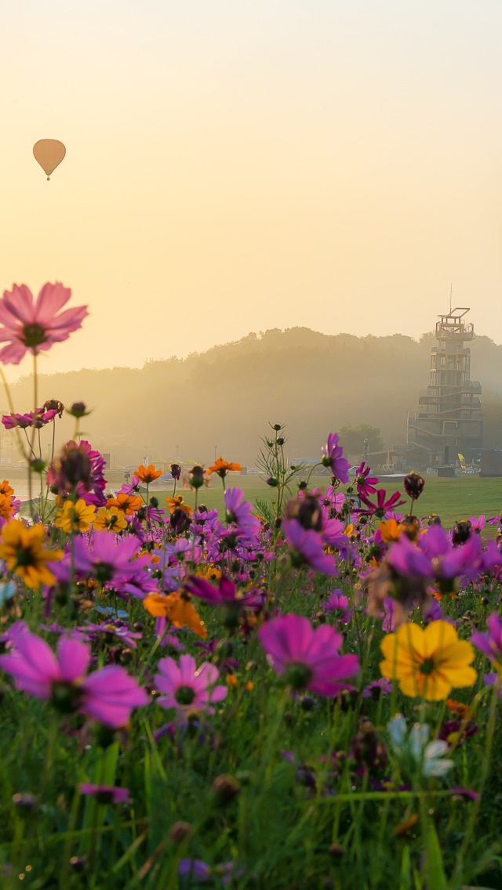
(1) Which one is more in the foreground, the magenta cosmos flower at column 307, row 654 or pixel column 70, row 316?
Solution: the magenta cosmos flower at column 307, row 654
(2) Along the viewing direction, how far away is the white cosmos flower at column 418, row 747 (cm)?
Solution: 70 cm
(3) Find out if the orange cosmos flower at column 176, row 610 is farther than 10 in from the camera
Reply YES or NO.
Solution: YES
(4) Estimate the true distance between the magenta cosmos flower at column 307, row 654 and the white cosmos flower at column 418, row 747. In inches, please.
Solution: 6 in
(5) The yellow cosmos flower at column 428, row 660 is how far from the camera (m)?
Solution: 0.71 m
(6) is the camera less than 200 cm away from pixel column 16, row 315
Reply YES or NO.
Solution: YES
